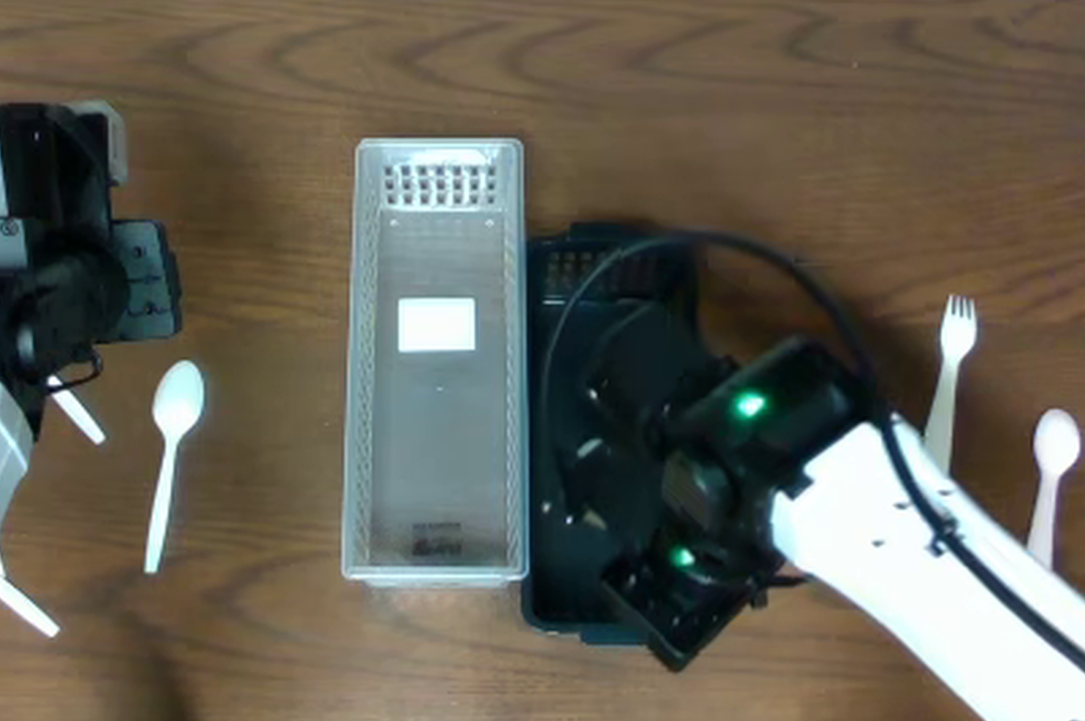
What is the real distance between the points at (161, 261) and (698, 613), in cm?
34.7
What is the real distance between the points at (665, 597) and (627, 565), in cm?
2.7
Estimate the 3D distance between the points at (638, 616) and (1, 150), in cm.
39.0
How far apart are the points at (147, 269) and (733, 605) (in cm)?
36.7
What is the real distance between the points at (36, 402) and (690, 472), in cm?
28.6
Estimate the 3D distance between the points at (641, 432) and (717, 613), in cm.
11.8
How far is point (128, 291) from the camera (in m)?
0.677
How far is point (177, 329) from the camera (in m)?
0.684
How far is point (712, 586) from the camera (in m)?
0.643
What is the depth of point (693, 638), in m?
0.656
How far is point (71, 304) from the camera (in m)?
0.606
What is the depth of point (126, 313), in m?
0.682
